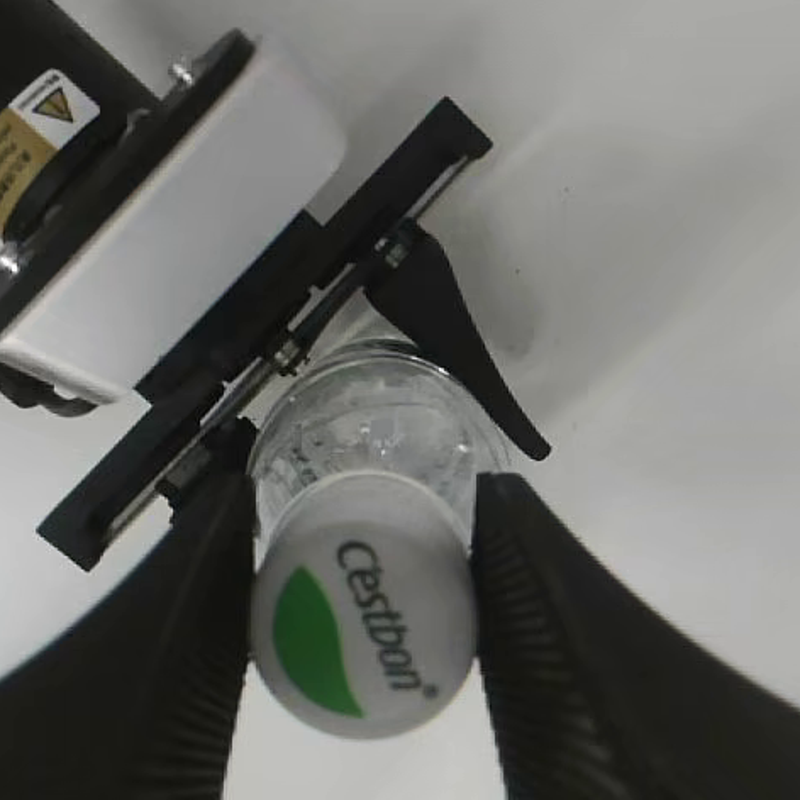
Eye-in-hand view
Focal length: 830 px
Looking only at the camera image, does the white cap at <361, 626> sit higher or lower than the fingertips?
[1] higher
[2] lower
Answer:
2
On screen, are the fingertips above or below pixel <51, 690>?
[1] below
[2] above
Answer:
2
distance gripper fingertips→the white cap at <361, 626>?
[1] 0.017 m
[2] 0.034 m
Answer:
1
